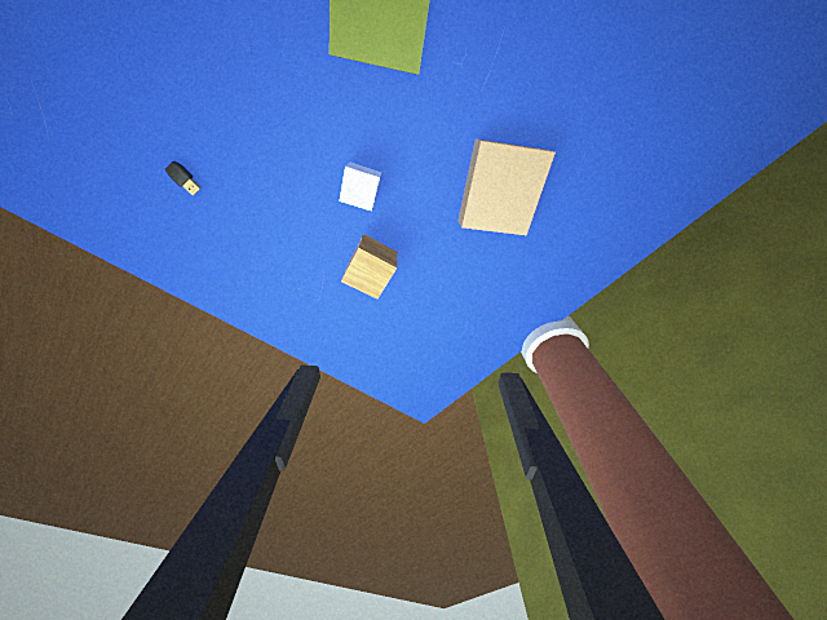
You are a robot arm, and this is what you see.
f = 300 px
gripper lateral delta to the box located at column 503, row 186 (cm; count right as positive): +8.7
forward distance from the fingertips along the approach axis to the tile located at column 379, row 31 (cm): 24.5
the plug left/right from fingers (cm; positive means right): -23.6
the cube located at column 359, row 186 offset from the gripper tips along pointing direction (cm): 21.6
